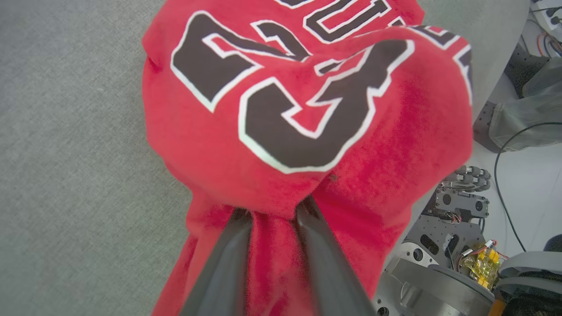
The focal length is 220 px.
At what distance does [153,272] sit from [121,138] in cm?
10.0

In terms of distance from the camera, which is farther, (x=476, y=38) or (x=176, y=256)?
(x=476, y=38)

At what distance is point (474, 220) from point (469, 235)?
3.4 cm

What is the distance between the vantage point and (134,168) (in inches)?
6.02

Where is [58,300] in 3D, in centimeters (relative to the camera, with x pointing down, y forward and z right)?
(10.3, 13.6, -15.4)

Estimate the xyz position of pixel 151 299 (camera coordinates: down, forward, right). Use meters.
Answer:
(0.106, 0.150, -0.093)

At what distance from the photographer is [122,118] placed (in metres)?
0.154

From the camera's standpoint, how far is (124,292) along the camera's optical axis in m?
0.146

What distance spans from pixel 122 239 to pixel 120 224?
0.011 meters

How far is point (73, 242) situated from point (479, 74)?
433 mm

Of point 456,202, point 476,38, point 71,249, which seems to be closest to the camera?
point 71,249

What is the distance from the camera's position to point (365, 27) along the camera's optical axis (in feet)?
0.453

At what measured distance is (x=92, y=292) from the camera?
141mm

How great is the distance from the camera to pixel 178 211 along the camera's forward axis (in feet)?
0.516

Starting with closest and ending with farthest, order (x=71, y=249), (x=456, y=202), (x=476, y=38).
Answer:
(x=71, y=249) < (x=476, y=38) < (x=456, y=202)

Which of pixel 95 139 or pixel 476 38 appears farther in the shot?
pixel 476 38

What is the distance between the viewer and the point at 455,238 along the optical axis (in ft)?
1.378

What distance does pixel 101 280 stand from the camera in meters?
0.143

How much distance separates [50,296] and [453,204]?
57.5 centimetres

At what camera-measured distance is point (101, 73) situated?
6.12 inches

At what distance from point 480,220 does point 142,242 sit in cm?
60.0

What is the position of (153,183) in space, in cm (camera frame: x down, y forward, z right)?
(2.3, 15.5, -9.2)
